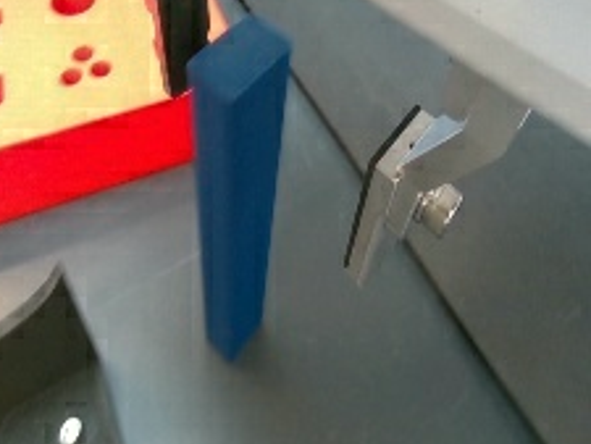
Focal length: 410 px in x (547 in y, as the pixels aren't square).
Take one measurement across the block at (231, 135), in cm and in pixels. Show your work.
Physical size: about 14.7 cm
Edges: (211, 343), (243, 22)
Size in pixels = sqrt((243 - 211)^2 + (343 - 22)^2) = 323 px
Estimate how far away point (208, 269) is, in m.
0.20
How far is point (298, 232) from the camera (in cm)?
29.3
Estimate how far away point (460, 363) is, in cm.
25.2
